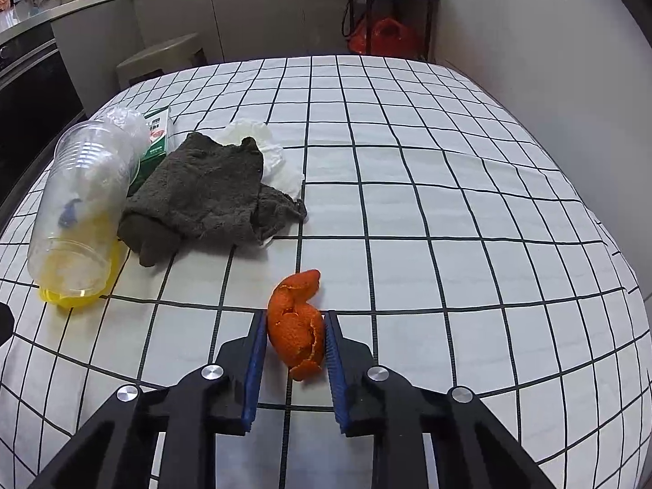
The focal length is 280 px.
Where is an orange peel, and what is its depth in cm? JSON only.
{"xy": [298, 325], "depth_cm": 11.0}
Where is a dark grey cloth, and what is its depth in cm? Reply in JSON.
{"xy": [205, 192], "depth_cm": 16.5}
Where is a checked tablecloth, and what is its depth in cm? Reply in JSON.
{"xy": [429, 201], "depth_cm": 17.1}
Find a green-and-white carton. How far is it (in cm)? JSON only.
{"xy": [157, 132], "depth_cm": 21.2}
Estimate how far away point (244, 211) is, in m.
0.147
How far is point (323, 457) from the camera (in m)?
0.094
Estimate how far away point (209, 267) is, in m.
0.155
